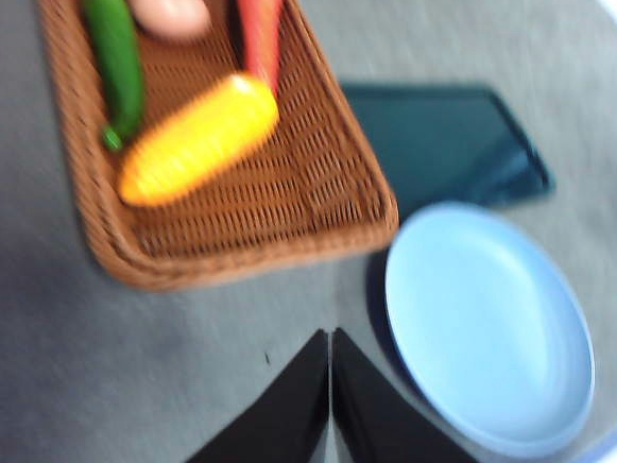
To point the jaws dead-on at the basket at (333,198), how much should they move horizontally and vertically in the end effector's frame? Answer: 0.1 centimetres to the right / 3.8 centimetres down.
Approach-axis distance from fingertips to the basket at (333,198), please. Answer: 24.6 centimetres.
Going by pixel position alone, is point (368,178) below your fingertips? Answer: No.
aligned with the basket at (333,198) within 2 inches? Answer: Yes.
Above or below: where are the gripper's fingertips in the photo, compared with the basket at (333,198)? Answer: Below.
